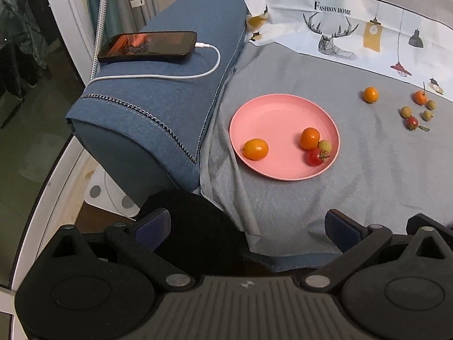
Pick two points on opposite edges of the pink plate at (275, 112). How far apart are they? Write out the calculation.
Physical span ≈ 20.1 cm
Edges: (230, 137), (339, 137)
Apparent span = 339 - 230 = 109 px
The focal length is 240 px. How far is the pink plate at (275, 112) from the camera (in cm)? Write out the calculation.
Depth = focal length * physical span / apparent span = 240 * 20.1 / 109 = 44.3 cm
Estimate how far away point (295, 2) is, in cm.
64.8
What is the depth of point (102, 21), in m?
0.564
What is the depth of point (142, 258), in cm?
6.9
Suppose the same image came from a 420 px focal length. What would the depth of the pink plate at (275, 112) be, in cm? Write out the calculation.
Depth = focal length * physical span / apparent span = 420 * 20.1 / 109 = 77.4 cm
